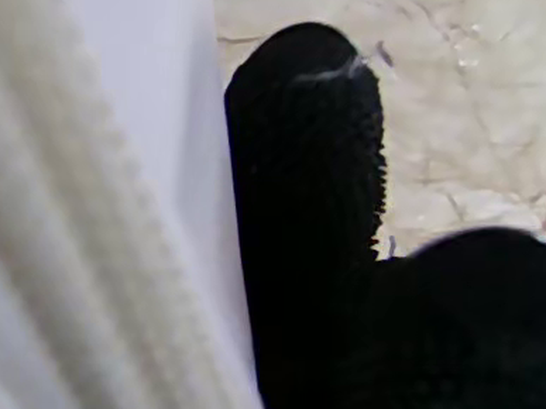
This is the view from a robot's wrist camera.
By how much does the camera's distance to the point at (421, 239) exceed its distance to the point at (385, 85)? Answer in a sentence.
The point at (421, 239) is farther by 0.032 m.
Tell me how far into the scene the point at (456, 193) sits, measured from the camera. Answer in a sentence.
Its depth is about 0.196 m.
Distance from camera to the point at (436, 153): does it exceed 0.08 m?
yes
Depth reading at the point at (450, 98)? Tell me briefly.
Maybe 0.176 m.
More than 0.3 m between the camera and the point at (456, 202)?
no
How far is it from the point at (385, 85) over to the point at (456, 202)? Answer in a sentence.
The distance is about 0.038 m.
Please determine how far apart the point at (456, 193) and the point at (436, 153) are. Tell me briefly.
Best guess: 0.014 m.
